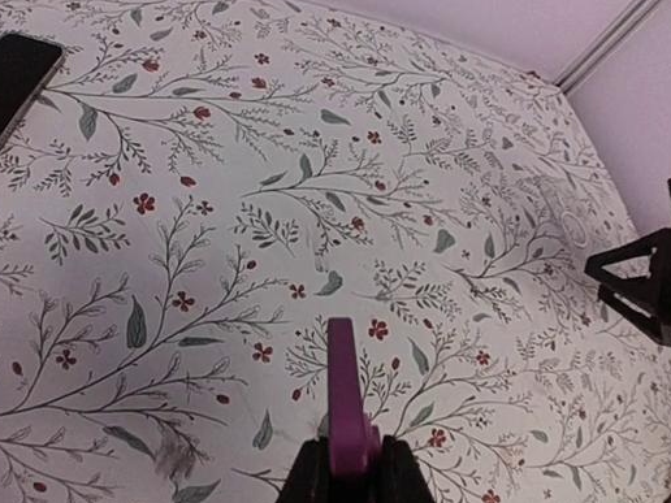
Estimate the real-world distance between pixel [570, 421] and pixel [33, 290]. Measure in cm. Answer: Just about 46.3 cm.
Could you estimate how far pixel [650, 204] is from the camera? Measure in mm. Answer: Depth: 628 mm.
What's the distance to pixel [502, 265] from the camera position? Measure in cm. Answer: 42.7 cm or so.
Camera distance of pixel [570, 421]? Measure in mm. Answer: It's roughly 371 mm from the lens.
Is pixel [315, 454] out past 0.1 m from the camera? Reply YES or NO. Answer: NO
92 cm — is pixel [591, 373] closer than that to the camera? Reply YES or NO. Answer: YES
